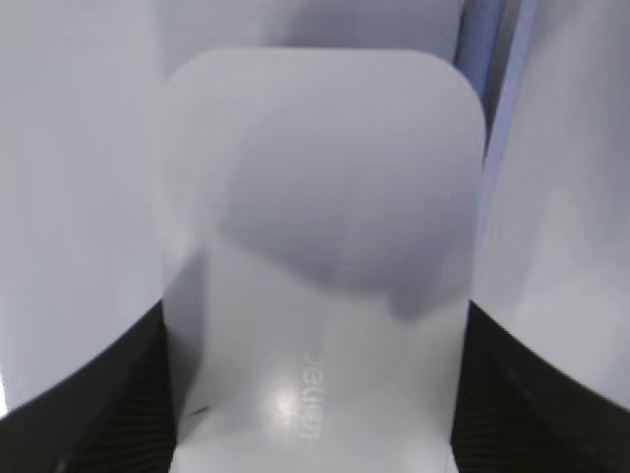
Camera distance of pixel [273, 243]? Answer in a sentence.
In this image, the depth of pixel [273, 243] is roughly 9 centimetres.
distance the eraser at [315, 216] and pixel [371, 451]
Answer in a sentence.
Measured in 3D, the distance from the eraser at [315, 216] to pixel [371, 451] is 6 centimetres.
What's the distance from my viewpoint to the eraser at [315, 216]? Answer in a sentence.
In camera coordinates, the eraser at [315, 216] has a depth of 9 centimetres.
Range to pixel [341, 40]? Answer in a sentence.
Measured from the camera, pixel [341, 40] is 12 centimetres away.
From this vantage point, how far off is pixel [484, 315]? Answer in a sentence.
The distance from the camera to pixel [484, 315] comes out to 10 centimetres.
